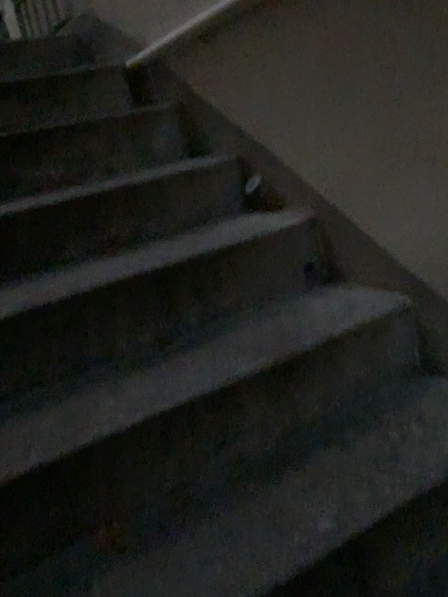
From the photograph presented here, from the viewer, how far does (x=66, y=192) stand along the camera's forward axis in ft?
5.35

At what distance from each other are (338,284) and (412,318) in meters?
0.25

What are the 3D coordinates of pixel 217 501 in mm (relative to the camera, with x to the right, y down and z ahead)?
(-11, 371, 1108)

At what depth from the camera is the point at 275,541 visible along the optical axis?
3.21 feet

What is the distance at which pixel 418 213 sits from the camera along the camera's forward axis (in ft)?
4.36

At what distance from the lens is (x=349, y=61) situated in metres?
1.37

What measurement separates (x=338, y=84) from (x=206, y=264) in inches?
20.5

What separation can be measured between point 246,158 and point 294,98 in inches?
12.1

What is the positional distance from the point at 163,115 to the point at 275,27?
62 cm

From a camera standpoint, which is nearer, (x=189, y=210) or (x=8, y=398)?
(x=8, y=398)

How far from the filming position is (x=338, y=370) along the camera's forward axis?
1.35m

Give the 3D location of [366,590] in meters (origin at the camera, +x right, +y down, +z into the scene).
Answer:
(0.24, 0.50, 1.03)

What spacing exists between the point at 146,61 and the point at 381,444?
170 cm

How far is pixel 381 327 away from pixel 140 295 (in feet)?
1.83

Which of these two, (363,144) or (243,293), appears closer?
(363,144)

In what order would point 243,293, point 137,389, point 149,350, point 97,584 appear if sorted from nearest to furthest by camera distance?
point 97,584
point 137,389
point 149,350
point 243,293

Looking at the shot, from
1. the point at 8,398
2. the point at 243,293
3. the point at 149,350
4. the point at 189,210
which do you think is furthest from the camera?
the point at 189,210

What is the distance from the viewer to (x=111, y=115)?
205cm

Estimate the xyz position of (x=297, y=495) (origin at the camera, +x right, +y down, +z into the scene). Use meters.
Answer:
(0.13, 0.36, 1.09)

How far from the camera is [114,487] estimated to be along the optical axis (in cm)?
110

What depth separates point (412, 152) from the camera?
130cm

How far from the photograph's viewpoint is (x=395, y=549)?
3.42 feet
